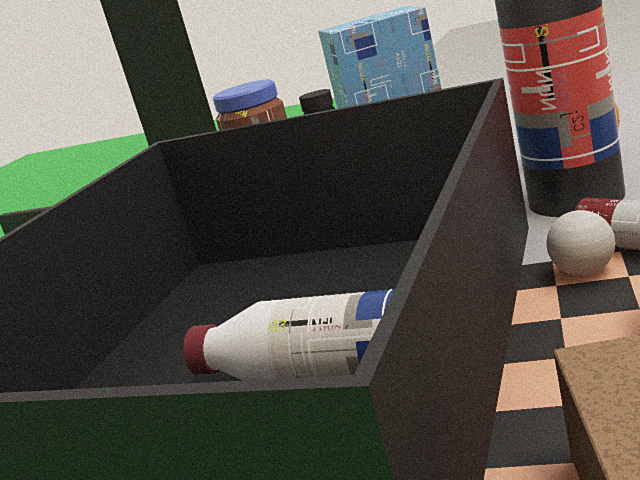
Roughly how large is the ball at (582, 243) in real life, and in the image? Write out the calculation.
Actual span ≈ 4.1 cm
Endpoints: (546, 243), (614, 243)
Span in the image = 614 - 546 = 68 px
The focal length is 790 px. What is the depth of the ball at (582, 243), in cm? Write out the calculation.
Distance = focal length · actual span / span in the image = 790 · 4.1 / 68 = 47.6 cm
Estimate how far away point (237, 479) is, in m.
0.260
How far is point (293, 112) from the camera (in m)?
5.133
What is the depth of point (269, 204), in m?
0.669
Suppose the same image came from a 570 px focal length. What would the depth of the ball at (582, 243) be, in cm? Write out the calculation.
Distance = focal length · actual span / span in the image = 570 · 4.1 / 68 = 34.4 cm
